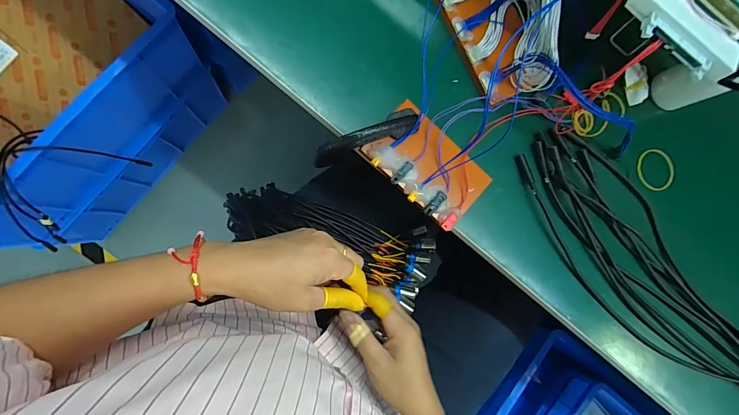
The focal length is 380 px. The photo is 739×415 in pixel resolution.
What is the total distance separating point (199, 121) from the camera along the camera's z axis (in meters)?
1.01

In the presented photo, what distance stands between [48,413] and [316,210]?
1.099 ft

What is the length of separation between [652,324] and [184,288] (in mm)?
471

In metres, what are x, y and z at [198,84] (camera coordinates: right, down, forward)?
(-0.388, -0.280, 0.856)

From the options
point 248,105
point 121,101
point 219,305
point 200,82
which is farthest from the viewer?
point 248,105

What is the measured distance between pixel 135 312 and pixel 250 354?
12.3 cm

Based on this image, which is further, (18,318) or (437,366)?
(437,366)

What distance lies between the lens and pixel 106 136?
71.8 centimetres

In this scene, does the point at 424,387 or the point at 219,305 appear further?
the point at 219,305

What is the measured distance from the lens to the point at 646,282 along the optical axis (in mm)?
402

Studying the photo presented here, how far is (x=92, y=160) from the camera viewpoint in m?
0.73

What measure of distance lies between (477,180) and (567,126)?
0.12 metres

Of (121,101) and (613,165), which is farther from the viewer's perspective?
(121,101)

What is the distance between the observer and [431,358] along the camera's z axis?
1.727 feet

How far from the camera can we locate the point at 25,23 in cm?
70.1

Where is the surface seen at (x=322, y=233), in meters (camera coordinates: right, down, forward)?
(-0.044, 0.025, 0.355)

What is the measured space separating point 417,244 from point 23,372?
1.318 feet

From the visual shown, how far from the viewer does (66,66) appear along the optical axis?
733 millimetres

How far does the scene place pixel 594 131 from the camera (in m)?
0.41

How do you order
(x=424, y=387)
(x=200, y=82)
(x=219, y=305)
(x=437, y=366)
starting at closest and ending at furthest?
(x=424, y=387) < (x=219, y=305) < (x=437, y=366) < (x=200, y=82)

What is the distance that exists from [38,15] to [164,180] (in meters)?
0.44

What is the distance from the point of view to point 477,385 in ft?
1.68

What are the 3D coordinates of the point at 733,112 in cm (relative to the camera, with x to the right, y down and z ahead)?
(60.6, -15.8, 62.9)
